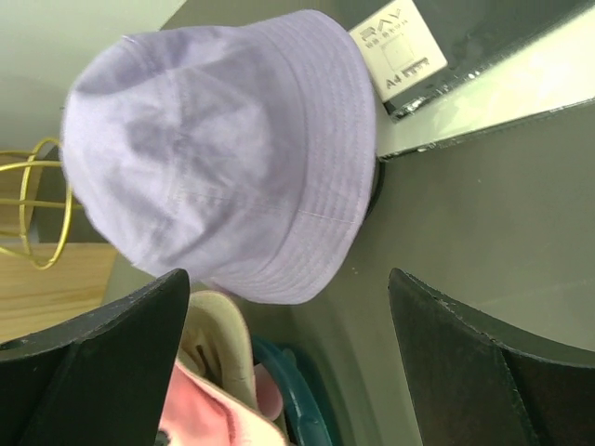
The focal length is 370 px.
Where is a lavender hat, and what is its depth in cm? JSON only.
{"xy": [223, 149], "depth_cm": 19.9}
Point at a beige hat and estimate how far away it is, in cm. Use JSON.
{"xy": [218, 339], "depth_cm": 32.0}
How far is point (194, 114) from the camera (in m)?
0.193
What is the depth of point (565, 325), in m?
0.267
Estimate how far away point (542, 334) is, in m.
0.276
